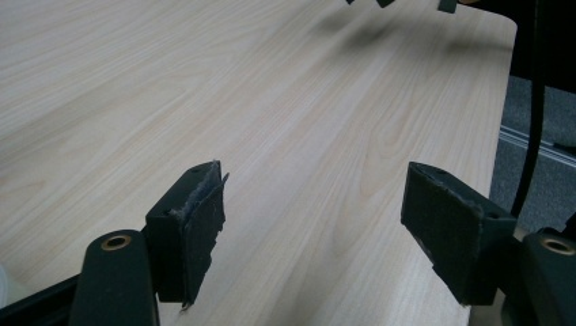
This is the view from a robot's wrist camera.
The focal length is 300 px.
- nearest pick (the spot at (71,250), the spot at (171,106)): The spot at (71,250).
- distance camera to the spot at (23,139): 7.7in.
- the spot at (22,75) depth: 9.4in.
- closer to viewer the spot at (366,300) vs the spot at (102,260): The spot at (102,260).
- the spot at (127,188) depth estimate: 7.0in.
